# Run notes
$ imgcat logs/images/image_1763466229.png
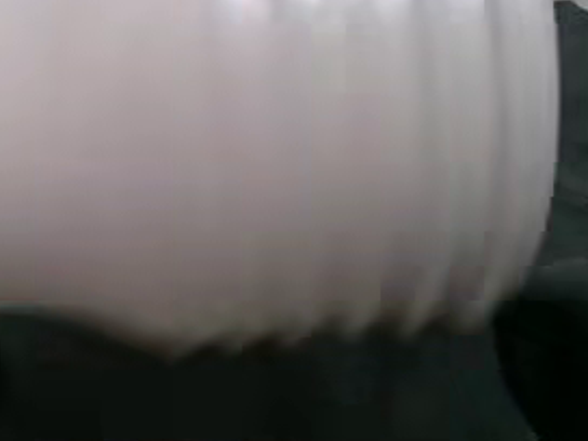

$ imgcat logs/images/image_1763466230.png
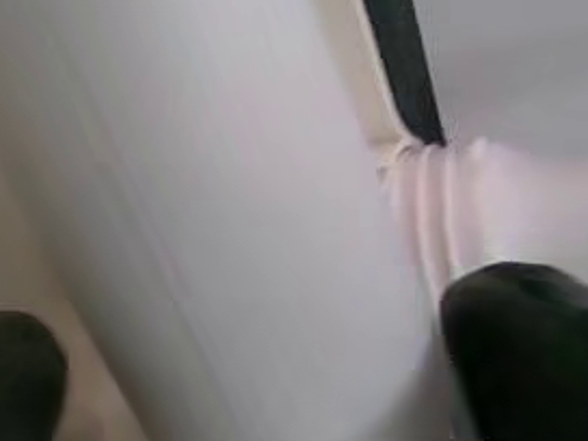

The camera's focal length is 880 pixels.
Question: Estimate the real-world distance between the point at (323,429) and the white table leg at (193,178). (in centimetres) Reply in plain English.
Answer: Around 2.6 centimetres, point to point.

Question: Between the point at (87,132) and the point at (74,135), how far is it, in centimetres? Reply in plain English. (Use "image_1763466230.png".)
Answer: roughly 0.1 centimetres

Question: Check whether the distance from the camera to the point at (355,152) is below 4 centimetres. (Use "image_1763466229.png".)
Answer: Nope

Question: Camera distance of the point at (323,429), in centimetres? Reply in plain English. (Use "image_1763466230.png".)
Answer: Its depth is about 8.1 centimetres.

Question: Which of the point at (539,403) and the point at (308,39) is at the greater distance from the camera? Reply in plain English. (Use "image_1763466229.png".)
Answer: I think the point at (539,403).

